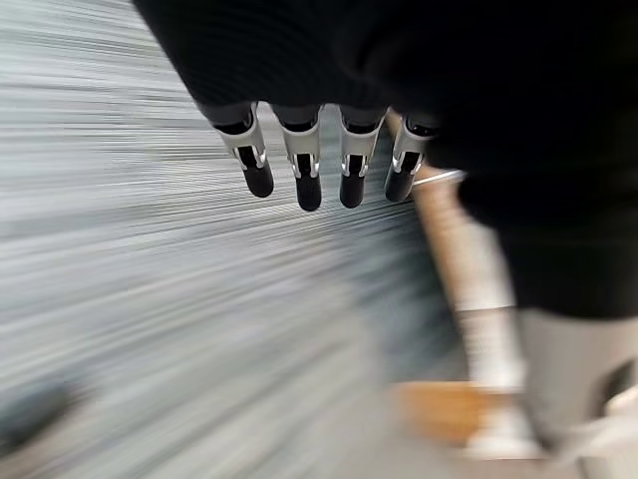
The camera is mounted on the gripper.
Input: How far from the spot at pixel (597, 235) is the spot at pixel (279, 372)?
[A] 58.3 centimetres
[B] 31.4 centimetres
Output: A
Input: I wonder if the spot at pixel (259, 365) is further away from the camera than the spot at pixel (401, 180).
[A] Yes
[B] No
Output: A
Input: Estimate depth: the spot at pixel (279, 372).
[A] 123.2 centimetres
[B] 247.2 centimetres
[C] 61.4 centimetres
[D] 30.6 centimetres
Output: C
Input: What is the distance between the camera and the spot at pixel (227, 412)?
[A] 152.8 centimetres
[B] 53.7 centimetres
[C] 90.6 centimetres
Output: B
